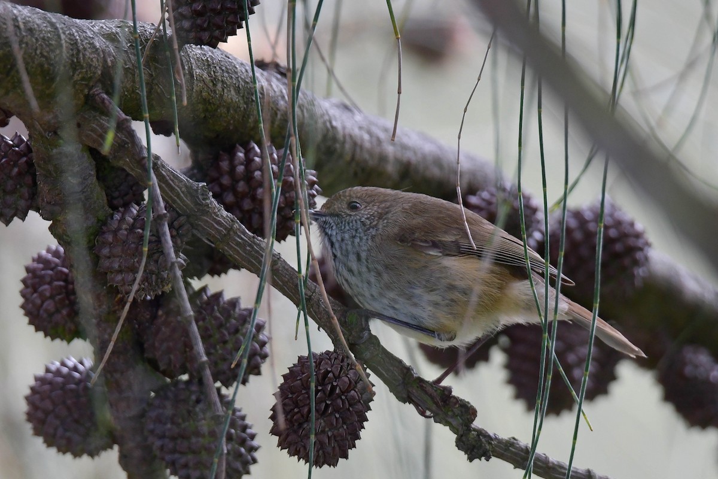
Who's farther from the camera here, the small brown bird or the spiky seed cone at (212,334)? small brown bird
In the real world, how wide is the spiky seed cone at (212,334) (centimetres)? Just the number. 2.2
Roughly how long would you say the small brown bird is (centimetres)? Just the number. 10.4
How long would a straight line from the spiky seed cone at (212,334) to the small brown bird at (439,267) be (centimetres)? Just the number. 7.4
